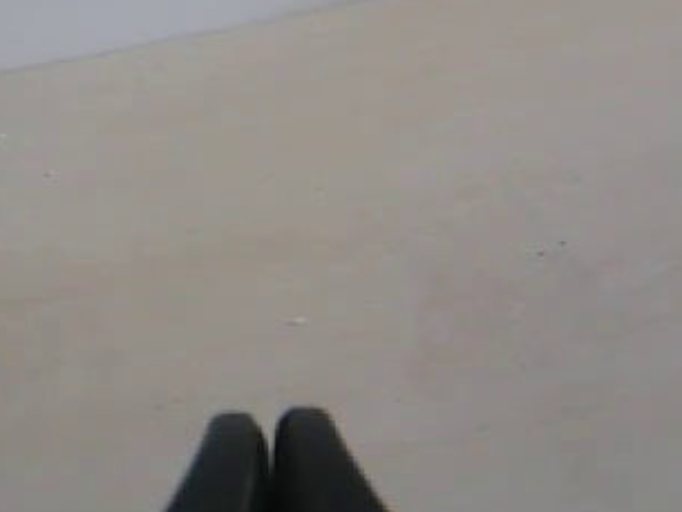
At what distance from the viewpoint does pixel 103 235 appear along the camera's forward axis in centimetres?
51.2

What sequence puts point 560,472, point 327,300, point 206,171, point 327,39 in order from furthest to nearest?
1. point 327,39
2. point 206,171
3. point 327,300
4. point 560,472

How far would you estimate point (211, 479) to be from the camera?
100mm

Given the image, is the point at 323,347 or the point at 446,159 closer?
the point at 323,347

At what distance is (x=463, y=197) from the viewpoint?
1.670 ft

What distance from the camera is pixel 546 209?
49.5 centimetres

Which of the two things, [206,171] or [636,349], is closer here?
[636,349]

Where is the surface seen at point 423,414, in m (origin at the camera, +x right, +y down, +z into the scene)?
(0.029, 0.056, 0.397)

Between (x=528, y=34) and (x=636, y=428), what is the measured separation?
0.320m

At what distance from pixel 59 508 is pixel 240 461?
294 millimetres

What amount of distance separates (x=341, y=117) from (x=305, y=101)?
0.031 metres

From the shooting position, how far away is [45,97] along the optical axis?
639 mm

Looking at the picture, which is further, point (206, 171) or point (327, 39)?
point (327, 39)

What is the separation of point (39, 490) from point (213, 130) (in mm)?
253

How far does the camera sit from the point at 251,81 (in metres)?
0.631

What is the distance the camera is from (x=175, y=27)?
681 millimetres

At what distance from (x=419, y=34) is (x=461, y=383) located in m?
0.308

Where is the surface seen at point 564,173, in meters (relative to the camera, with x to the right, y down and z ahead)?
(0.103, -0.039, 0.517)

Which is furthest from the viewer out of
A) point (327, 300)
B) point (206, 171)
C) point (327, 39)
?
point (327, 39)

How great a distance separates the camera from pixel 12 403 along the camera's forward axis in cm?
42.2

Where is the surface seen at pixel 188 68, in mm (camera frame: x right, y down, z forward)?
(-91, -113, 654)

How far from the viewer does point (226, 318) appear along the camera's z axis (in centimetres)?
45.2

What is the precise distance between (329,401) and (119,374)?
0.086 metres
